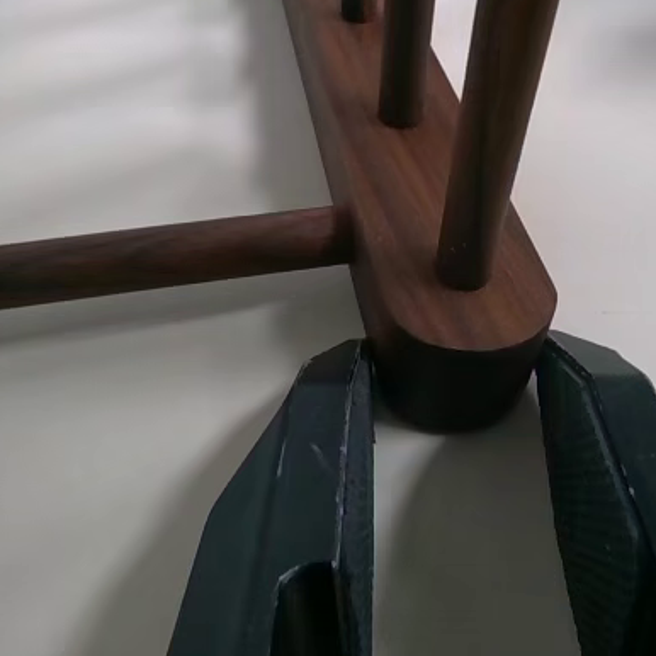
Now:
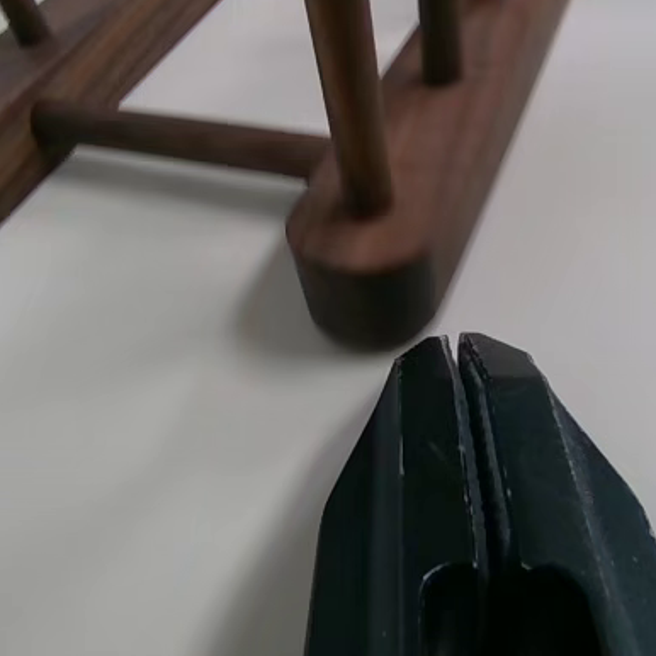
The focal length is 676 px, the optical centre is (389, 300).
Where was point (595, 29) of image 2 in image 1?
out of view
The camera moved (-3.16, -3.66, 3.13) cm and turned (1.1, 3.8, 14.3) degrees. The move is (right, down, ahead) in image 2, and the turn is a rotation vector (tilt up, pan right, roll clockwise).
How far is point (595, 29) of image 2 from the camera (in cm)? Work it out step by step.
Match in image 1: out of view, so can't triangulate
Estimated depth ≈ 17.1 cm
